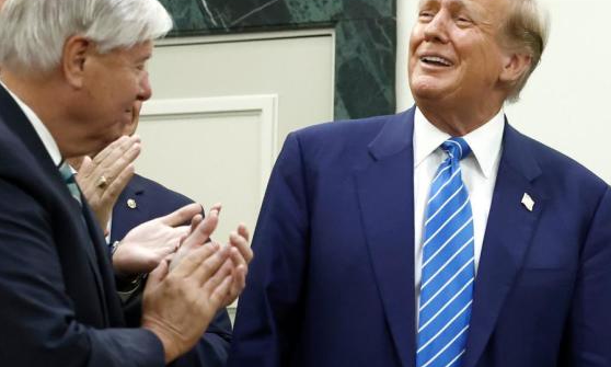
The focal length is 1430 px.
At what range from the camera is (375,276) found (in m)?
2.37

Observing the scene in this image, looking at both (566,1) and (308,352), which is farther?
(566,1)

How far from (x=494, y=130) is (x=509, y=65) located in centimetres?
15

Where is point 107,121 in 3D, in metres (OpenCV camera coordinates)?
(-0.29, -0.09, 2.11)

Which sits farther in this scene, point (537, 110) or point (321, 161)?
point (537, 110)

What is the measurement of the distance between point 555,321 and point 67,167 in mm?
865

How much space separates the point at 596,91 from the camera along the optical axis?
12.6 ft

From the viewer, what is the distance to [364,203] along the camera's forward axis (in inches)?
96.0

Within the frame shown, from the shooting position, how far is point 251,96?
4150 millimetres

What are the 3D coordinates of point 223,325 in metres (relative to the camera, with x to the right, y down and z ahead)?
(-0.16, 0.27, 2.74)

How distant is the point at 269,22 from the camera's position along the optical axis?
13.5 ft

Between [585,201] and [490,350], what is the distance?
0.37 meters

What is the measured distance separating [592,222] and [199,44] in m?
1.96

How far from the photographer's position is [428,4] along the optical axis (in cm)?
266

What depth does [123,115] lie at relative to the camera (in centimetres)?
214

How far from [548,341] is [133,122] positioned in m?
0.78

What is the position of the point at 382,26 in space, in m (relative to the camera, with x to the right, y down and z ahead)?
(0.22, -0.43, 3.99)

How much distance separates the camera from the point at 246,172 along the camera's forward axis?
13.5 ft

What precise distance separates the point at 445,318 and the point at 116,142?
772 millimetres

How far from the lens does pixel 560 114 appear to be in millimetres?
3860

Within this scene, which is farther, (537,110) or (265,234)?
(537,110)
